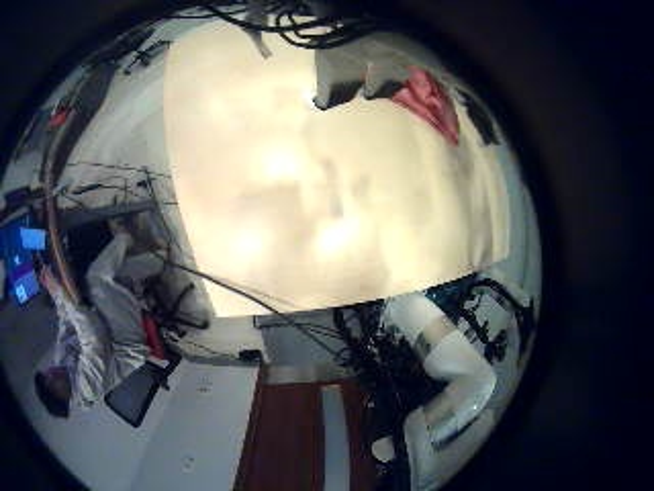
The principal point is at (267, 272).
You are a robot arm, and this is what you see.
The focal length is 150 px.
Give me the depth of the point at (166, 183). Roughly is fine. 89 cm.
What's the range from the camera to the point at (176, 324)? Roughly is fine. 139 cm.
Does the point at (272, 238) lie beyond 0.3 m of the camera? No.
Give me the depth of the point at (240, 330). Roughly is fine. 137 cm.
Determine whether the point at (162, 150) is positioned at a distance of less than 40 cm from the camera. No.
